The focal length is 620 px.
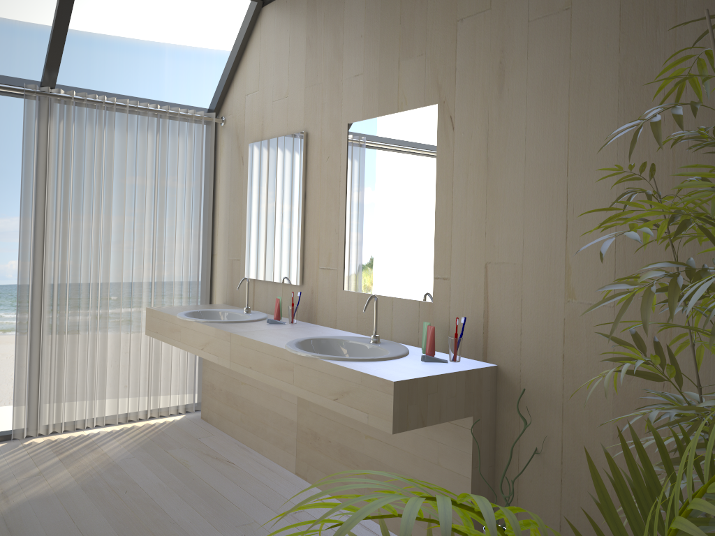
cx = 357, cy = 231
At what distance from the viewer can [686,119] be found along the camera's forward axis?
73.0 inches

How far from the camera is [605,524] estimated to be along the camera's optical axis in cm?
202

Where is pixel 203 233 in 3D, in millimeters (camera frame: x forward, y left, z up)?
(4306, 1073, -18)

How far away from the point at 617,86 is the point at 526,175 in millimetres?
447

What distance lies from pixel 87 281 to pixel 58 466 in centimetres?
108

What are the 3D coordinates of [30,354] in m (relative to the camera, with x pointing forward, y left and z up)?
(3.67, 1.94, -0.74)

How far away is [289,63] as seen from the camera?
3683mm

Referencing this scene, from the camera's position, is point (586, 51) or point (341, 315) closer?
point (586, 51)

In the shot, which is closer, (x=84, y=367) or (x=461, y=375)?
(x=461, y=375)

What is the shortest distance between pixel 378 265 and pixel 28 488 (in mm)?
2007

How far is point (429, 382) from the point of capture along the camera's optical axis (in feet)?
7.09

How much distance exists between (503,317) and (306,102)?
1782 mm

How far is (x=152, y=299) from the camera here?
161 inches

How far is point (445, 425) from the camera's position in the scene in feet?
7.91

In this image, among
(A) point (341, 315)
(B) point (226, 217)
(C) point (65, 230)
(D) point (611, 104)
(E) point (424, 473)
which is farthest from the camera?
(B) point (226, 217)

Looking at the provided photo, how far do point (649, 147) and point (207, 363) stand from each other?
10.3 feet

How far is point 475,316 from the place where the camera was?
8.15 feet

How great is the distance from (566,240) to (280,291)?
1.96 metres

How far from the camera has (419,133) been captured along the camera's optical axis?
9.11 feet

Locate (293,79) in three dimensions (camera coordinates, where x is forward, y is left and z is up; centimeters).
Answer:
(364, 38, 89)

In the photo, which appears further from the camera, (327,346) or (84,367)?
(84,367)

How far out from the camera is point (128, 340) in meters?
3.96

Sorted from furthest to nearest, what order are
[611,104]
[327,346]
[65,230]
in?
[65,230], [327,346], [611,104]
